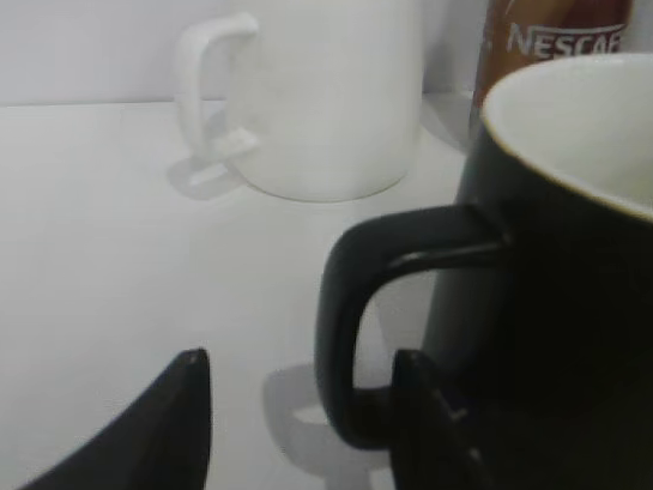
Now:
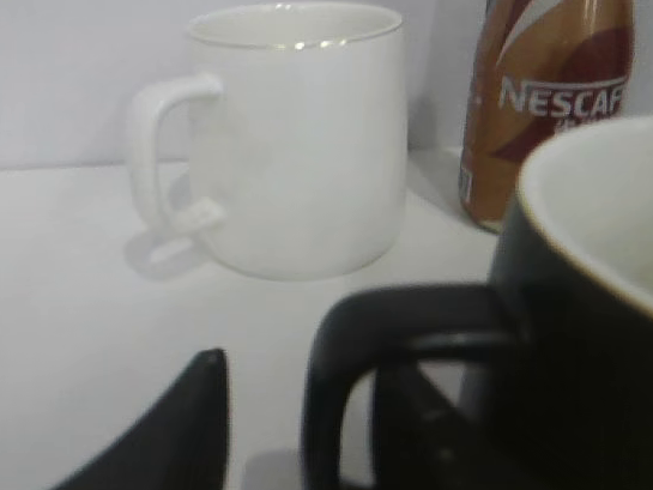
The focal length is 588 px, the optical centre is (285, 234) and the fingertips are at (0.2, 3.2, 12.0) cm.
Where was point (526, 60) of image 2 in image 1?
[533, 7]
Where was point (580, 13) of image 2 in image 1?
out of view
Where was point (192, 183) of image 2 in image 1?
[228, 114]
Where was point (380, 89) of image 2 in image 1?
[398, 30]
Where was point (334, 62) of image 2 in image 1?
[358, 5]
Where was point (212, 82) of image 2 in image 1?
[249, 21]
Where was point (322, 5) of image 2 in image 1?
out of view
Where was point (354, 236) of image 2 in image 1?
[371, 164]
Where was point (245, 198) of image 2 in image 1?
[275, 127]
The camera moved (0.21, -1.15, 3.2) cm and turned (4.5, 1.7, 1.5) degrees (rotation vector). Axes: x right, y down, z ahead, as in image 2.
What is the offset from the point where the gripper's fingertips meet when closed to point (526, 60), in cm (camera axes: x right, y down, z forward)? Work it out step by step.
Same point in image 1: (533, 7)
Lens distortion: small
Corrected for the turn = (533, 7) rotated by (-4.5, -1.7, -1.5) degrees = (501, 55)
Parallax in x = 501 - 526 = -25 px
Pixels from centre = 501 - 285 = 216 px
Depth = (focal length * move right - pixels from centre * move ahead) / parallax = (588 * 0.21 - 216 * 3.2) / (-25) = (123.48 - 691.2) / (-25) = -567.72 / (-25) = 22.7 cm
Right of the camera ≈ 9.2 cm
Down from the camera ≈ -6.6 cm
Offset = (right, down, depth) - fingertips = (9.2, -6.6, 22.7) - (0.2, 3.2, 12.0) = (9.0, -9.8, 10.7) cm
Is that point where the fingertips would close? no
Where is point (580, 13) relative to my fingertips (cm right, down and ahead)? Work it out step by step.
Same point in image 1: out of view, so can't triangulate
Depth ≈ 20.9 cm
Right of the camera ≈ 10.4 cm
Down from the camera ≈ -7.7 cm
Offset = (right, down, depth) - fingertips = (10.4, -7.7, 20.9) - (0.2, 3.2, 12.0) = (10.2, -10.9, 8.9) cm
Is that point where the fingertips would close? no
